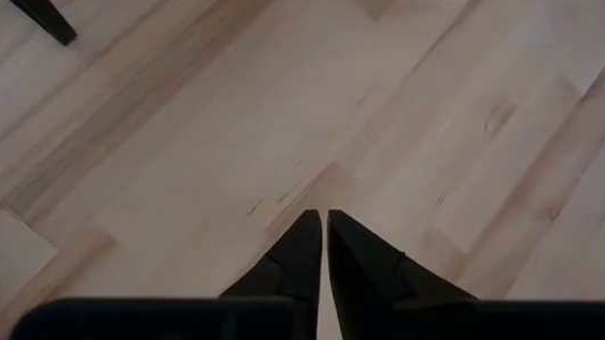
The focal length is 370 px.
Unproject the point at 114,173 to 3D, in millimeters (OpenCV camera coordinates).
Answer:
(-120, 2, 230)

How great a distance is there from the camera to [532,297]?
314mm

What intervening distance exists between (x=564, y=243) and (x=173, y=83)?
0.352 m

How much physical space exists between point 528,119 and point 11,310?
40.7cm

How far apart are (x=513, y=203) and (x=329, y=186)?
16.7 centimetres

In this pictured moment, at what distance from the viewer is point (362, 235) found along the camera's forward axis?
86 millimetres

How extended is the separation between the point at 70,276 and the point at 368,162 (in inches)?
8.38

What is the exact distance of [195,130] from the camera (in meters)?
0.245

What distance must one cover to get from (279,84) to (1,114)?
17.4cm

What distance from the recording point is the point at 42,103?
0.723ft

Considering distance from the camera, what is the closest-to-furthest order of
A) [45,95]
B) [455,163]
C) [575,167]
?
[45,95] < [455,163] < [575,167]

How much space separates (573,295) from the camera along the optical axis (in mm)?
326

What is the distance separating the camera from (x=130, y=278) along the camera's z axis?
23.0cm

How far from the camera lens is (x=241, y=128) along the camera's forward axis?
25.3cm

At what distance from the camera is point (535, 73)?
327mm

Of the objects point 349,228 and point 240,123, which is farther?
point 240,123

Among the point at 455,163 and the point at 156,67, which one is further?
the point at 455,163

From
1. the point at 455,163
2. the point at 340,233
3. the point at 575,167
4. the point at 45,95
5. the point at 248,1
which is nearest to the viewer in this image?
the point at 340,233

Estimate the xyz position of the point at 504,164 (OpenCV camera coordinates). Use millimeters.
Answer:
(172, -5, 313)

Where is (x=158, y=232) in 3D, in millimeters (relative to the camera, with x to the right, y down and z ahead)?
(-93, 40, 235)

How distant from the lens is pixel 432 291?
0.200 feet

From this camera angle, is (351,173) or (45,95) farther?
(351,173)

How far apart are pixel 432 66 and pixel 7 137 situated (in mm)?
303
